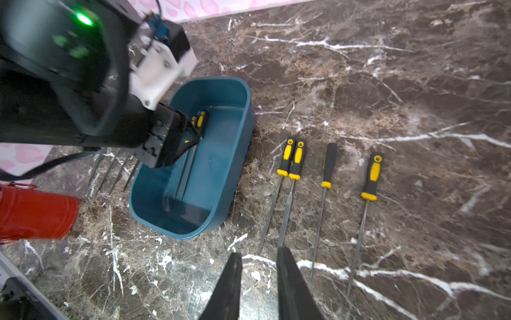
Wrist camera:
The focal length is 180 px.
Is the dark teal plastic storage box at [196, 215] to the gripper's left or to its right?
left

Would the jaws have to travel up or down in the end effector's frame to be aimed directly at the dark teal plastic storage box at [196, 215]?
down

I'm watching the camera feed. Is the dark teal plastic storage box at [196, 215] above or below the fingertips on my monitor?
above

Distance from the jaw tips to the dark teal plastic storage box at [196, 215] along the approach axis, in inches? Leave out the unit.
6.8

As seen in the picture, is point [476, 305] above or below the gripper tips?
below

